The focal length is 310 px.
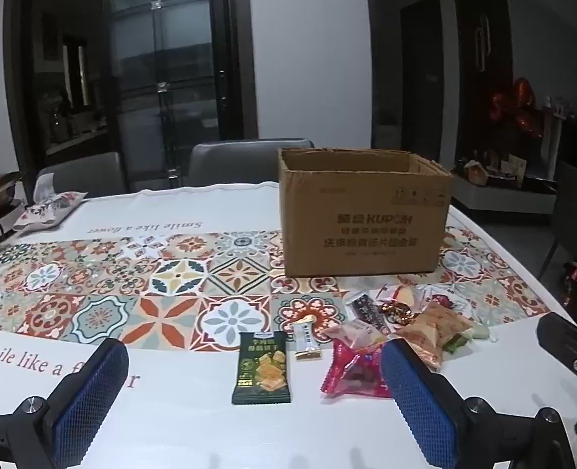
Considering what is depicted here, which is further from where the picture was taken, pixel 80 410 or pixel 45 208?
pixel 45 208

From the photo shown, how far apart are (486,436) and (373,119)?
1.641 m

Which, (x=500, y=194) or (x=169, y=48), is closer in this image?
(x=169, y=48)

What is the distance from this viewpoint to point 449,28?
6.522ft

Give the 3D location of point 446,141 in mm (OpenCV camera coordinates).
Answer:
(1485, -873, 2499)

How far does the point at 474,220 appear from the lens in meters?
2.344

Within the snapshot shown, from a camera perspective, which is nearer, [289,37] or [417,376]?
[417,376]

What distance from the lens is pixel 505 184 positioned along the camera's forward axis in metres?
2.091

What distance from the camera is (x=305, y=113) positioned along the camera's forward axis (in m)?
1.465

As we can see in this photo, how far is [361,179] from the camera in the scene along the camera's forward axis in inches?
14.11

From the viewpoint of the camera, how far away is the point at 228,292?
39.5 centimetres

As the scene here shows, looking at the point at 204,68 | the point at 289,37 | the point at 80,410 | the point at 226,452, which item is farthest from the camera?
the point at 204,68

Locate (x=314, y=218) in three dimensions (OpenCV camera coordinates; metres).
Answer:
(0.032, -0.020, 0.380)

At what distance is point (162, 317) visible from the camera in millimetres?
344

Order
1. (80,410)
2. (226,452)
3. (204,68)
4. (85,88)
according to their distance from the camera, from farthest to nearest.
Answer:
1. (85,88)
2. (204,68)
3. (226,452)
4. (80,410)

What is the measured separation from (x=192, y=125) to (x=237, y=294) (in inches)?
55.51

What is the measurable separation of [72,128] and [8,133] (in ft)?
4.946

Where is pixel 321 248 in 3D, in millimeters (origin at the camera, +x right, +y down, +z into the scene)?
(44, 18, 401)

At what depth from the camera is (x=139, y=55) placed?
1.322 meters

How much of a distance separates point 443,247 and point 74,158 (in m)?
2.591

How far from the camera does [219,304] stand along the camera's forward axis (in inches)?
14.63

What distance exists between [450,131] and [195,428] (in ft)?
9.570

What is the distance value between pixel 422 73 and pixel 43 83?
3.750 m
